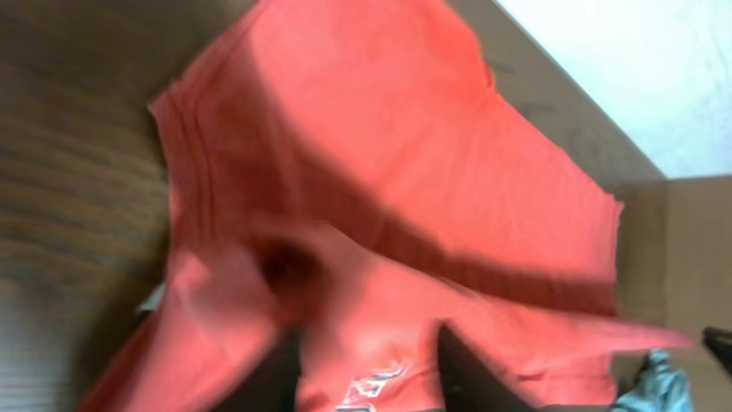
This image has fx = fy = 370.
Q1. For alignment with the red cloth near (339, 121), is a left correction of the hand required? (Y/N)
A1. Y

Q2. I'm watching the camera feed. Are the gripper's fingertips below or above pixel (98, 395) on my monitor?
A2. above

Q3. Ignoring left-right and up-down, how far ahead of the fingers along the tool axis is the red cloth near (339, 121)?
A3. 20.4 cm

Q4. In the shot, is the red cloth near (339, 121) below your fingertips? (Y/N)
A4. N

